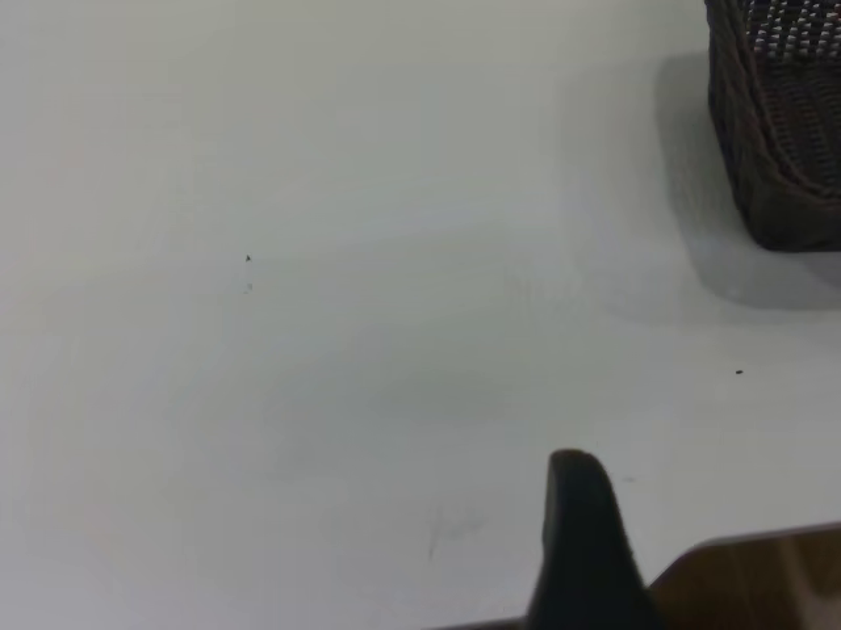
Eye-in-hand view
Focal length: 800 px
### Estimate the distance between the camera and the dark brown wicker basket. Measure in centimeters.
53cm

